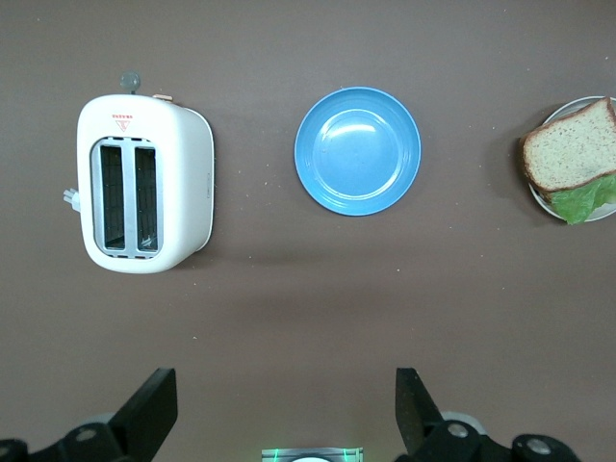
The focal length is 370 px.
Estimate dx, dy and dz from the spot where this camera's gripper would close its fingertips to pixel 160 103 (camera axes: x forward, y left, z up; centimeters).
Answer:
(28.3, 17.2, 22.1)

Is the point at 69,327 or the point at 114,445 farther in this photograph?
the point at 69,327

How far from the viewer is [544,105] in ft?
1.97

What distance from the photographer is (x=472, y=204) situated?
0.63 m

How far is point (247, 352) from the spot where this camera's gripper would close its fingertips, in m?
0.54

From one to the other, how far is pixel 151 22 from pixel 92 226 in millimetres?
333

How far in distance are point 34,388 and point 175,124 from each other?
1.940ft

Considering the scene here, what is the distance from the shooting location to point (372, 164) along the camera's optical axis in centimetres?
60.4

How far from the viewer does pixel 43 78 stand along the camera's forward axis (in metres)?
0.58

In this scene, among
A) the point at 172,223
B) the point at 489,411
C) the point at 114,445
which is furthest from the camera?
the point at 489,411

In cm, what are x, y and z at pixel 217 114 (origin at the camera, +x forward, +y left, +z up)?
(59.3, 15.0, 19.3)

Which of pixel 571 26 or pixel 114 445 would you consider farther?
pixel 571 26

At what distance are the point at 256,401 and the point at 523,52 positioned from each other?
29.53 inches

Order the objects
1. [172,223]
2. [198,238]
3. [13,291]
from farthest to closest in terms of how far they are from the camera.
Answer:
[13,291] > [198,238] > [172,223]

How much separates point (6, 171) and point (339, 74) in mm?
564

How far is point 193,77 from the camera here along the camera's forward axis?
0.58m

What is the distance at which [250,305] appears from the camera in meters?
0.66

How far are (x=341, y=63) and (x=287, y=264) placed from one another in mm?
337

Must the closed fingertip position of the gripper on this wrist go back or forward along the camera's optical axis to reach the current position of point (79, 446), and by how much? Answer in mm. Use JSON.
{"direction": "back", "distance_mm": 66}

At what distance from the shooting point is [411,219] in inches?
24.86

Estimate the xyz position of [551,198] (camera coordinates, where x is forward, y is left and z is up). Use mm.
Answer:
(595, -386, 59)

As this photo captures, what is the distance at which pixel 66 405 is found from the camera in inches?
27.19

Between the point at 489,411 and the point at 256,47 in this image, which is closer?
the point at 256,47

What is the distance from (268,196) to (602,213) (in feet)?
1.82

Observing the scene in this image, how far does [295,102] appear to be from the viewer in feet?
1.94

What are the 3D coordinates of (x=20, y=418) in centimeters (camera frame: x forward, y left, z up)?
(69.4, 54.4, -34.3)

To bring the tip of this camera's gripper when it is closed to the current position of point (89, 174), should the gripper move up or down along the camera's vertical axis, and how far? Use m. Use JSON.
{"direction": "up", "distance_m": 0.136}
